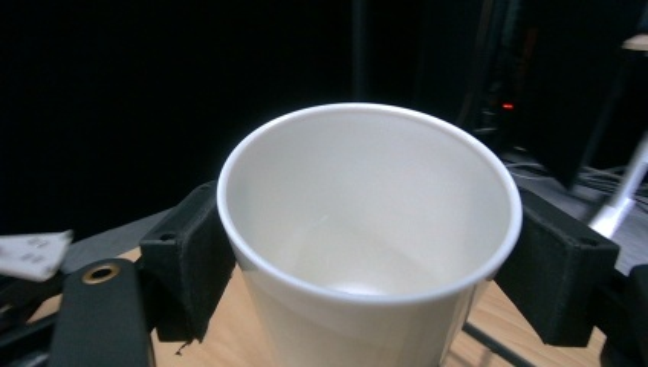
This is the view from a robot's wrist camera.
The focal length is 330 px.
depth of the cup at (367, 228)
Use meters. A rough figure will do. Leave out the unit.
0.14
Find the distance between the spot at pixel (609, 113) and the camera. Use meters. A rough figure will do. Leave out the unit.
1.25
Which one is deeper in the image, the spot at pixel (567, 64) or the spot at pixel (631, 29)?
spot at pixel (567, 64)
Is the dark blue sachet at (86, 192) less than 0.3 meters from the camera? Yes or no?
not in the image
